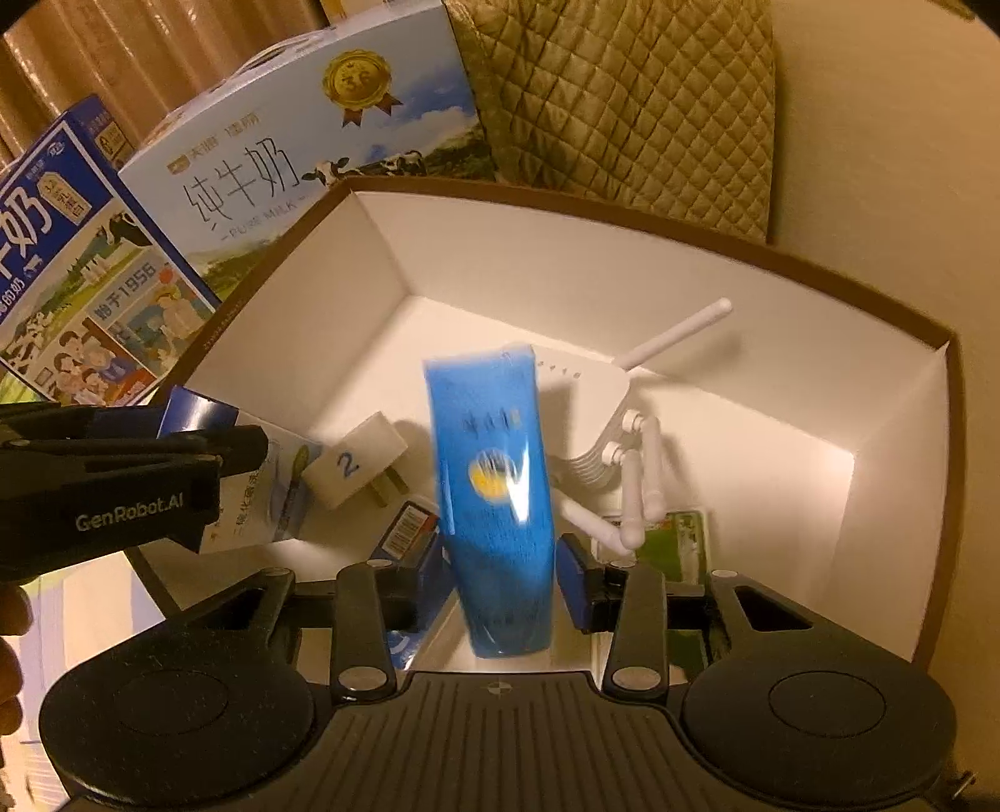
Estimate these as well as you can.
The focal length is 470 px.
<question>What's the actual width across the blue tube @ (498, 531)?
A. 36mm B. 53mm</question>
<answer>A</answer>
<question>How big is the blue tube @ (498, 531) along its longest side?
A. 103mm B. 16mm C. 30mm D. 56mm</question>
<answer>A</answer>
